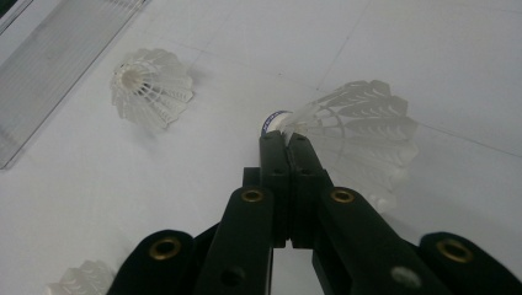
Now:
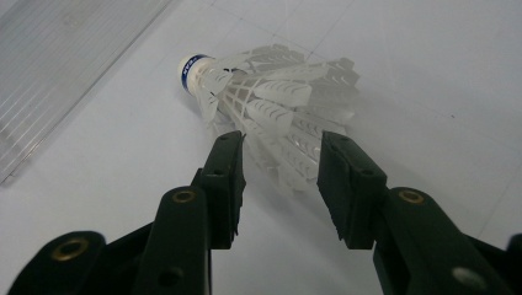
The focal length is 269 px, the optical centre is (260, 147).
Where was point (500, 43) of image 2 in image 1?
[310, 27]
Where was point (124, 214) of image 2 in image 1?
[84, 170]
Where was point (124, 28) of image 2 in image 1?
[87, 55]
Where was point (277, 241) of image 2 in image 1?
[175, 166]
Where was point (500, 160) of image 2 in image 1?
[304, 94]
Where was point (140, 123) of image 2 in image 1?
[96, 113]
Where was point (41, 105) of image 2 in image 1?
[31, 113]
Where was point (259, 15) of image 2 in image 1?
[172, 33]
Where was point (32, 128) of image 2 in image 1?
[25, 129]
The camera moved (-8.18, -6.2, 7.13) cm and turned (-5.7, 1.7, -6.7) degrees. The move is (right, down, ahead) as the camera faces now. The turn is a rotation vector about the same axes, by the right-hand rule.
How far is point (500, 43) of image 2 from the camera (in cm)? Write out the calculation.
In image 1: (310, 27)
Lens distortion: small
With the camera's turn undone = (310, 27) rotated by (5.7, -1.7, 6.7) degrees = (320, 1)
Disparity in x = 320 − 500 = -180 px
Pixels from centre = 320 − 260 = 60 px
Depth = (focal length × move right − pixels from centre × move ahead) / disparity = (269 × (-8.18) − 60 × 7.13) / (-180) = (-2200.42 − 427.8) / (-180) = -2628.22 / (-180) = 14.6 cm
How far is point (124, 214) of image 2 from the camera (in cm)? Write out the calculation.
In image 1: (84, 170)
Lens distortion: small
With the camera's turn undone = (84, 170) rotated by (5.7, -1.7, 6.7) degrees = (72, 122)
Disparity in y = 122 − 214 = -92 px
Pixels from centre = 122 − 147 = -25 px
Depth = (focal length × move down − pixels from centre × move ahead) / disparity = (269 × (-6.2) − (-25) × 7.13) / (-92) = (-1667.8 − (-178.25)) / (-92) = -1489.55 / (-92) = 16.2 cm
